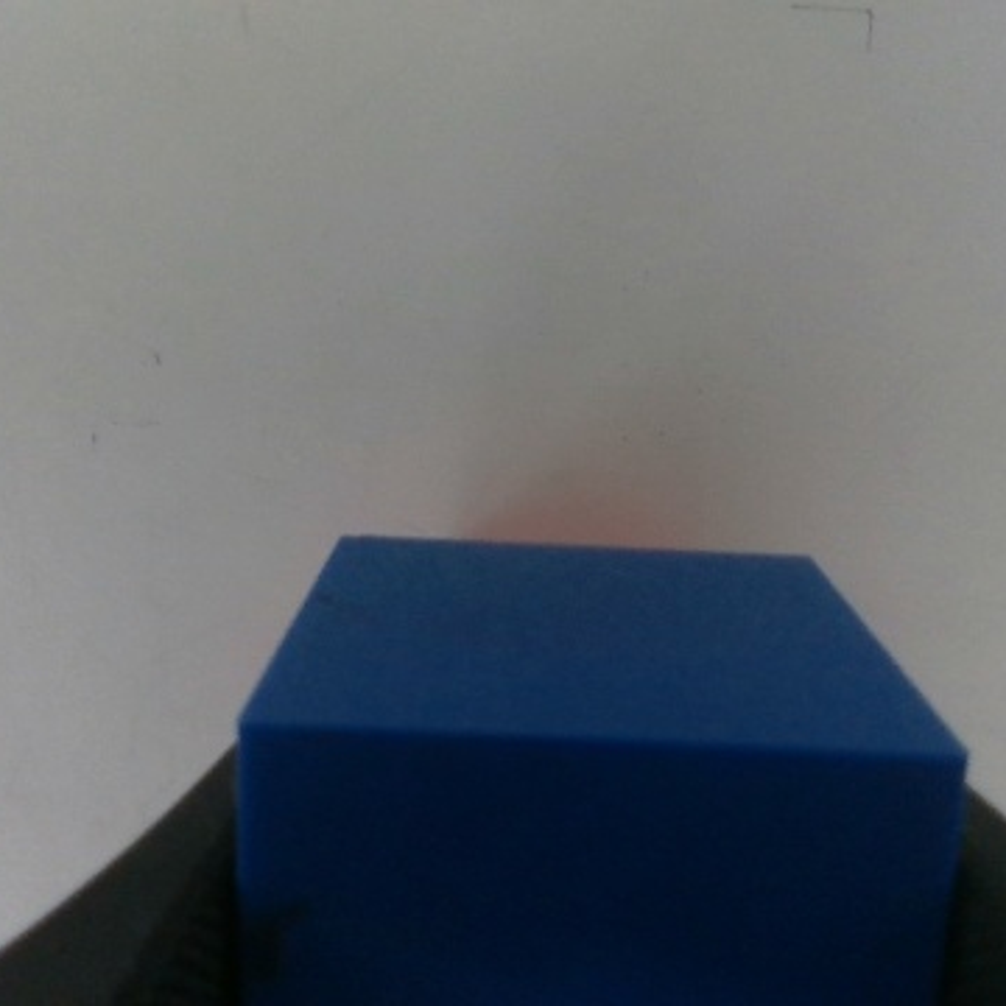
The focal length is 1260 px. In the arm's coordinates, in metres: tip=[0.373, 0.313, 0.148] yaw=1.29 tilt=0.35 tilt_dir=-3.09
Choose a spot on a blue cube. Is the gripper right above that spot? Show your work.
Blue cube: pixel (599, 769)
Going straight down, the gripper lands at: (568, 837)
Error right in the picture ≈ 0.003 m
Error up in the picture ≈ 0.011 m
Picture right, in the arm's axes = (cos(yaw), sin(yaw)) = (cos(1.29), sin(1.29)) = (0.277, 0.961)
Picture up, in the arm's axes = (-sin(yaw), cos(yaw)) = (-0.961, 0.277)
Move = error right × picture right + error up × picture up = 0.003 × (0.277, 0.961) + 0.011 × (-0.961, 0.277) = (-0.010, 0.006) m
New position = tip + move = (0.373, 0.313) + (-0.010, 0.006) = (0.363, 0.319) m
Distance to move = √((-0.010)² + 0.006²) = 0.012 m
Lined up (within 0.02 m)? 0.012 < 0.02, so yes
